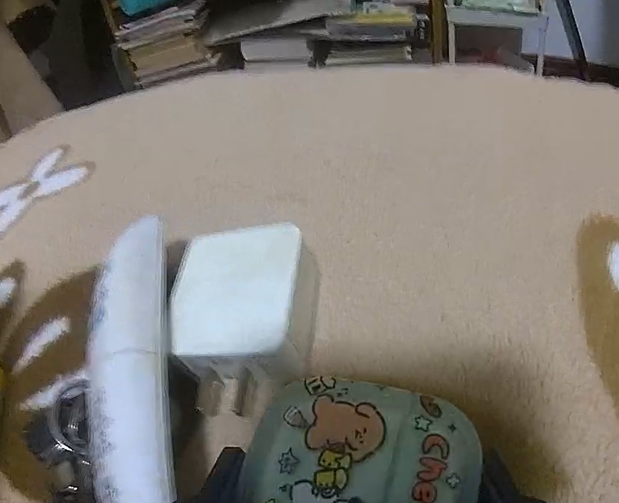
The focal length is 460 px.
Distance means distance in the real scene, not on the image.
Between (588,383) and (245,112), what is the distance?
9.46 inches

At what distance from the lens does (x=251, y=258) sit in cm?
15.4

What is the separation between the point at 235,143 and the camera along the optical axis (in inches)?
9.97

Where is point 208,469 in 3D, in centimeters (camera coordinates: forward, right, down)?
(13.0, -3.3, 6.7)

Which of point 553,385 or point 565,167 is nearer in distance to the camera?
point 553,385

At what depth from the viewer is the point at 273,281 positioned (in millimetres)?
145

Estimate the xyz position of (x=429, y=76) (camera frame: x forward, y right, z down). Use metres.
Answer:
(0.280, 0.074, -0.118)

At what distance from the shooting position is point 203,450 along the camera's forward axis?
134 mm

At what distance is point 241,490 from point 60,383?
0.109 m

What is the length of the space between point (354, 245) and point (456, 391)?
2.85 inches

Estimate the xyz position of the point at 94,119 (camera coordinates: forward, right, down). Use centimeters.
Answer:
(33.8, -17.6, -11.4)

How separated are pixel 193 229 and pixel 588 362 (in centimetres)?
17.1

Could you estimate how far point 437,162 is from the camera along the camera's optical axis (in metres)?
0.212

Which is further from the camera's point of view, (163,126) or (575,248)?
(163,126)

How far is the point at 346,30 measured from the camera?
0.866 m

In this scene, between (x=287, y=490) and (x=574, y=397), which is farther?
(x=574, y=397)

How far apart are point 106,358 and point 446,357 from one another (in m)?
0.106

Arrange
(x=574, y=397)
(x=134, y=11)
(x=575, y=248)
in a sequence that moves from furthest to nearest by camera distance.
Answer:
(x=134, y=11), (x=575, y=248), (x=574, y=397)

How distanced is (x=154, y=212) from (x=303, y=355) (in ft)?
0.398

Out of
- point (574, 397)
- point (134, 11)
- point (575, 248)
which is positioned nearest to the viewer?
point (574, 397)

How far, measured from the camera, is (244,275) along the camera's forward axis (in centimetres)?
15.0

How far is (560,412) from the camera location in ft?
0.393

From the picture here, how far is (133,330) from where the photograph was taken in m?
0.124
